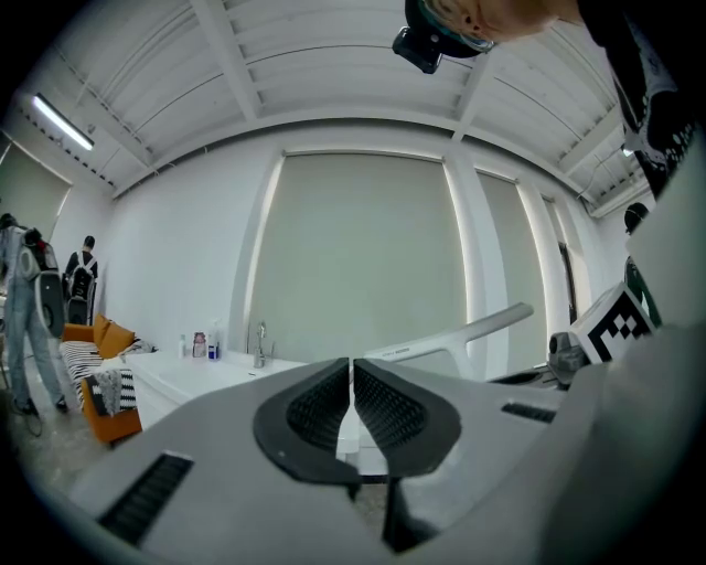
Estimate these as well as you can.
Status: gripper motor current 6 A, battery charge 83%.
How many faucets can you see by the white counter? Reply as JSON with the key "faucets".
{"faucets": 1}
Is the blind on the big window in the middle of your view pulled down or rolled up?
The blind is pulled down.
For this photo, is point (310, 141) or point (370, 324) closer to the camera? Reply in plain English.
The nearer one is point (370, 324).
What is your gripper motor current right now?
6 A
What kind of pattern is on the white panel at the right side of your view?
Black and white squares, like a fiducial marker
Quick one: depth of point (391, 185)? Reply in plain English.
1.30 m or so.
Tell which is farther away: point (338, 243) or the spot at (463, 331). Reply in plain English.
It would be point (338, 243).
